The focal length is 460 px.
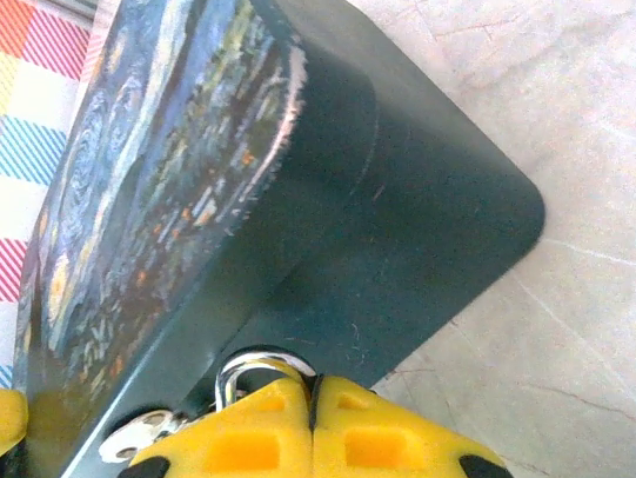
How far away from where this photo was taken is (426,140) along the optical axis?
7.7 cm

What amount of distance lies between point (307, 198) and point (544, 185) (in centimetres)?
6.9

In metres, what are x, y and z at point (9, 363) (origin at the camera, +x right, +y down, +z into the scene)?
(-0.435, 0.175, 0.637)

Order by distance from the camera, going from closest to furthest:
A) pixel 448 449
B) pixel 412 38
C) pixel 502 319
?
pixel 448 449 → pixel 502 319 → pixel 412 38

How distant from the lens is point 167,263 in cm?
8.1

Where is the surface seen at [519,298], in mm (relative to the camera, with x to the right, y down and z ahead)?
(47, 14, 108)

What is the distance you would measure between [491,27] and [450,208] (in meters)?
0.073

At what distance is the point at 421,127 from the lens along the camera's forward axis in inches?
3.03

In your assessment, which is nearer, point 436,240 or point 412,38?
point 436,240

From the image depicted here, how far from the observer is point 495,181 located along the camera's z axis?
9.2 cm

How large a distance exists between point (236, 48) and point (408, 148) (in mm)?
32

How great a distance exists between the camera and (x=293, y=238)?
7.2 centimetres

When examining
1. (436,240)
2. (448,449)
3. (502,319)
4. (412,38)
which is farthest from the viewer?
(412,38)

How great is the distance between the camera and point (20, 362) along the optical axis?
17.0 centimetres

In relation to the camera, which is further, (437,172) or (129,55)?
(129,55)

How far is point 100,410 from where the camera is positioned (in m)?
0.095

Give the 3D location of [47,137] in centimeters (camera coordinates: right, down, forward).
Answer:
(-41.0, -15.4, 68.1)

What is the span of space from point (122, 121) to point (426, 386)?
106 mm

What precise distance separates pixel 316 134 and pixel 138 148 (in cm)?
6.1

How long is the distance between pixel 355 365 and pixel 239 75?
0.255ft

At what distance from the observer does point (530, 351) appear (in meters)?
0.104

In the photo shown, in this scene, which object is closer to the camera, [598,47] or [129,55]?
[598,47]

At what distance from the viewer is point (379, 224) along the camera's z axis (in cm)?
7.8
